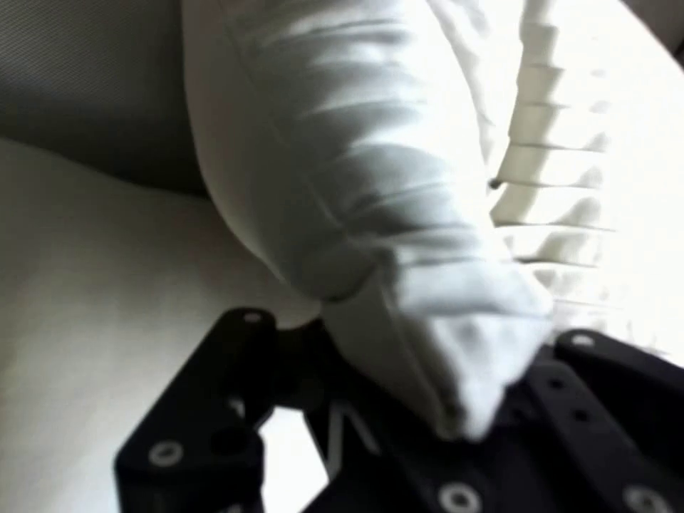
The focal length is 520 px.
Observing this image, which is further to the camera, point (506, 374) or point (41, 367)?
point (41, 367)

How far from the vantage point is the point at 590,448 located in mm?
81

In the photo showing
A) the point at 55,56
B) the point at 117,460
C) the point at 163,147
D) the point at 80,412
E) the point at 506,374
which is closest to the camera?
the point at 117,460

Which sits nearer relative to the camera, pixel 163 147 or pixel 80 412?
pixel 80 412

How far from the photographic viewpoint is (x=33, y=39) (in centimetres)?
23.3

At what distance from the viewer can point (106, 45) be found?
0.805 feet

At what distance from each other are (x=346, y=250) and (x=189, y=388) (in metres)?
0.042

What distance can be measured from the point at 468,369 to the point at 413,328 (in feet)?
0.039

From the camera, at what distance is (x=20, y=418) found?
0.593 feet

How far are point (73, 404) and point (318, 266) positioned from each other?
0.418 ft

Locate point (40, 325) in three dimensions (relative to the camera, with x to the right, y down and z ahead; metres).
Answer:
(-0.113, 0.026, 0.191)

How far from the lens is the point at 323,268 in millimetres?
115

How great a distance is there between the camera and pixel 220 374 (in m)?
0.103

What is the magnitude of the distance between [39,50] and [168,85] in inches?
2.33

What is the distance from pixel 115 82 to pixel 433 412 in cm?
23.7

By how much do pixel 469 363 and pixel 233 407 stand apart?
0.043m

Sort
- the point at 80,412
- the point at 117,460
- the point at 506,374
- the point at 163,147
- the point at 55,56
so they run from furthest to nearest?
the point at 163,147, the point at 55,56, the point at 80,412, the point at 506,374, the point at 117,460

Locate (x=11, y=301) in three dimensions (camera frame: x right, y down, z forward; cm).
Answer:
(-12.4, 1.7, 19.1)

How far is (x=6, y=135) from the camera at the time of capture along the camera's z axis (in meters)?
0.242

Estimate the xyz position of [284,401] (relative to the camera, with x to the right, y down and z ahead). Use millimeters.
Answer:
(-11, 27, 98)

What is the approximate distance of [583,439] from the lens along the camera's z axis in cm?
8.4

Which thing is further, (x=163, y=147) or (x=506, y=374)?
(x=163, y=147)

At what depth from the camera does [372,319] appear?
0.338ft
